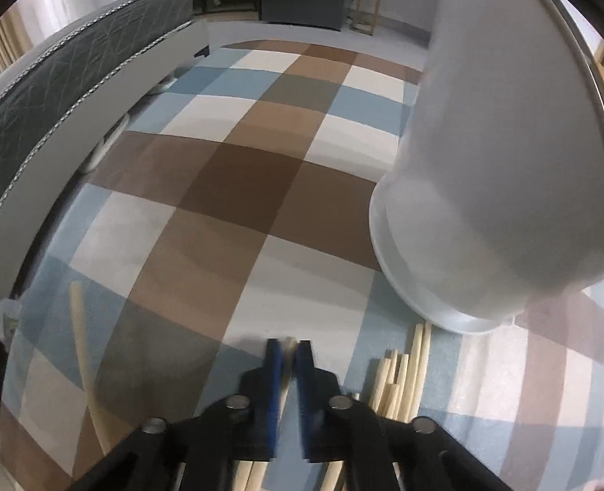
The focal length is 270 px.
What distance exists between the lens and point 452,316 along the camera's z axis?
122 mm

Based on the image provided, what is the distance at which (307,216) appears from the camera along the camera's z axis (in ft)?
0.53

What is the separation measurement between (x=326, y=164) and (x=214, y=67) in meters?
0.20

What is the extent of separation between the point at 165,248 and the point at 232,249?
1.62 inches

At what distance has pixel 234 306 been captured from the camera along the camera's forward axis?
0.13m

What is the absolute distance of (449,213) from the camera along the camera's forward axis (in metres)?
0.08

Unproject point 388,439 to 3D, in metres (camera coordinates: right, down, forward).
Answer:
(0.027, 0.056, 0.063)

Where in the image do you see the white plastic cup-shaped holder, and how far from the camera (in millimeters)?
[498, 201], 61 millimeters

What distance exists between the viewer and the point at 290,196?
16.7cm

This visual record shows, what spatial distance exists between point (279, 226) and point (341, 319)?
0.208ft

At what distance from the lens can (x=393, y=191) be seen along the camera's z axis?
4.71 inches

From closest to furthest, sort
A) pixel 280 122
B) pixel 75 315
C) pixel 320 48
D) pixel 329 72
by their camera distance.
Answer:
pixel 75 315 → pixel 280 122 → pixel 329 72 → pixel 320 48

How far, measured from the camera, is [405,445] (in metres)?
0.06

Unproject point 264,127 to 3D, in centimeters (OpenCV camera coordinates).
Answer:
(-2.8, -9.3, 19.8)

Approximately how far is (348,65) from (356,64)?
0.01m

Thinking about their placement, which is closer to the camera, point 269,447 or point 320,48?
point 269,447

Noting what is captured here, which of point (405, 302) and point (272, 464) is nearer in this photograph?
point (272, 464)

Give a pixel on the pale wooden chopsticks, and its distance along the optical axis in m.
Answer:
[397, 382], 0.118 m

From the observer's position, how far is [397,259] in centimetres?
13.0
